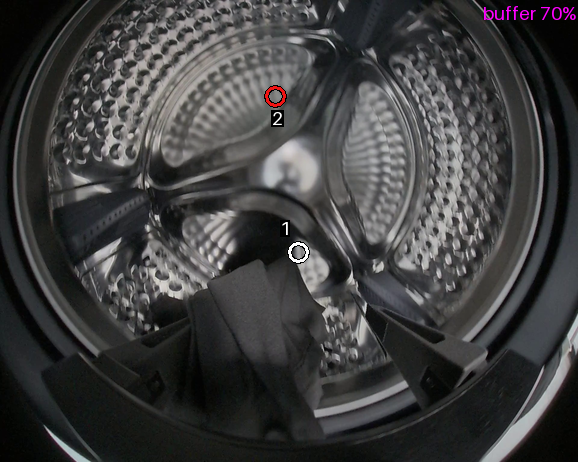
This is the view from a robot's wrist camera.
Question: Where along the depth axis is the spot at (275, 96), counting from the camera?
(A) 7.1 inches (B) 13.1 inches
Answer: A

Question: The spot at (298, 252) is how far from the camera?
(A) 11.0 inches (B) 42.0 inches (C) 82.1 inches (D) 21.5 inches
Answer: A

